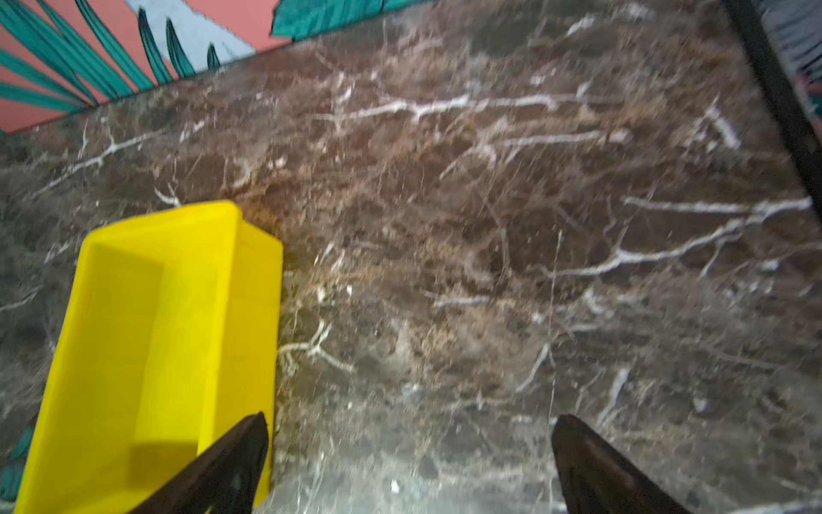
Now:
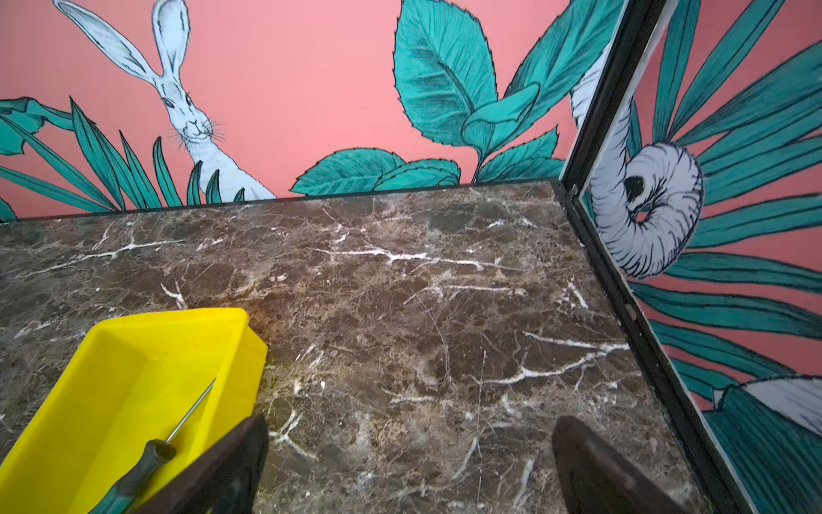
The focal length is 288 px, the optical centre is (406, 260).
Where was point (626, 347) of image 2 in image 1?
[804, 205]
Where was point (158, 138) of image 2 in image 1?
out of view
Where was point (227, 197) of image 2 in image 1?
[198, 63]
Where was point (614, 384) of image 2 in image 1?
[772, 264]
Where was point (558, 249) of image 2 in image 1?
[692, 50]
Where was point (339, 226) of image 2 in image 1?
[341, 76]
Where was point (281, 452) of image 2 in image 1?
[315, 365]
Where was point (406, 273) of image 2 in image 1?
[441, 132]
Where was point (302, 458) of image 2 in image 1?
[339, 371]
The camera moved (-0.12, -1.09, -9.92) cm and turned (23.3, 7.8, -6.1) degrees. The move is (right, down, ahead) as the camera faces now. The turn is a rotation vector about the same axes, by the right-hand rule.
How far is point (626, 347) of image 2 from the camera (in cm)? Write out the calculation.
Same point in image 1: (804, 205)
Lens distortion: small
With the camera's turn undone = (804, 205) rotated by (-23.3, -7.8, 6.1) degrees = (715, 359)
Parallax in x = 715 - 626 = 89 px
Pixels from centre = 715 - 406 = 309 px
Depth = (focal length × move right - pixels from centre × move ahead) / parallax = (288 × (-0.12) - 309 × (-9.92)) / 89 = (-34.56 - (-3065.28)) / 89 = 3030.72 / 89 = 34.1 cm
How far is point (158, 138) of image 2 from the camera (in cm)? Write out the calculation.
Same point in image 1: out of view, so can't triangulate
Estimated depth ≈ 47.7 cm
